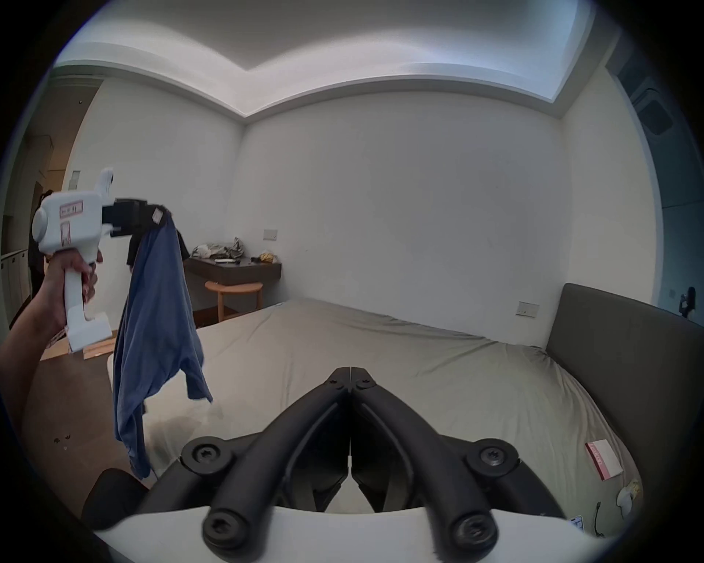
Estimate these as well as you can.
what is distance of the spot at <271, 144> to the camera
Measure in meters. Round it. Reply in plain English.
The spot at <271, 144> lies at roughly 1.75 meters from the camera.

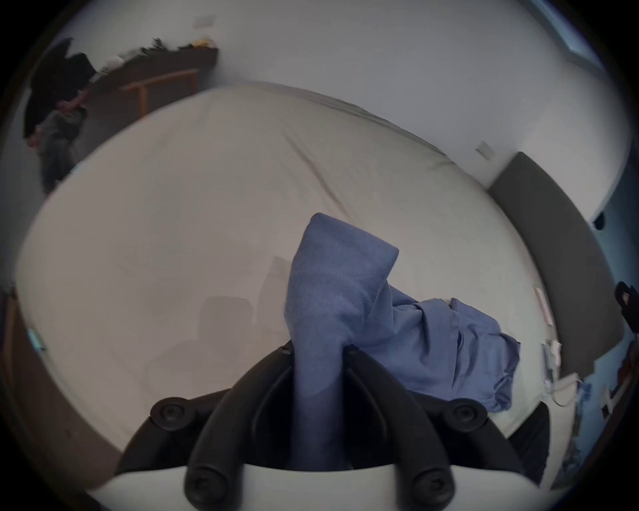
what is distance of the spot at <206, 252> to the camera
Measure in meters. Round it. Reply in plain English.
The spot at <206, 252> lies at roughly 0.19 meters from the camera.

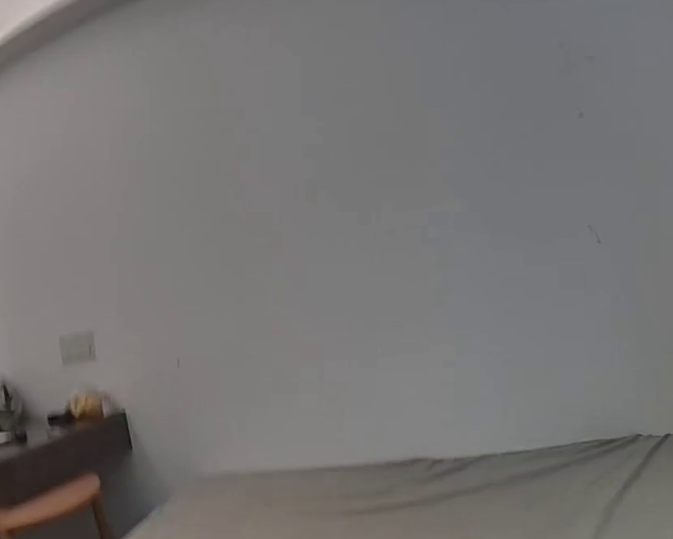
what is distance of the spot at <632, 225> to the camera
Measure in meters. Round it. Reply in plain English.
The spot at <632, 225> lies at roughly 1.24 meters from the camera.

